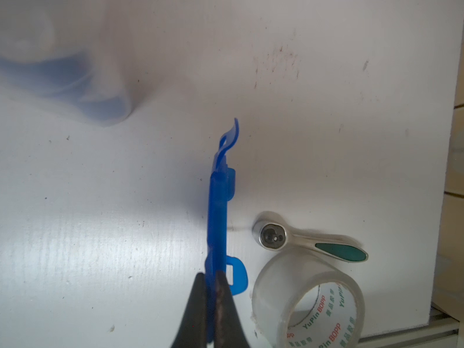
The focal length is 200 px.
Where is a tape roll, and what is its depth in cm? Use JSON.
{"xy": [319, 325], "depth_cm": 20.7}
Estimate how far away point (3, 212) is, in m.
0.15
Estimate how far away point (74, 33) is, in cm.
16.4
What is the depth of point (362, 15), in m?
0.25
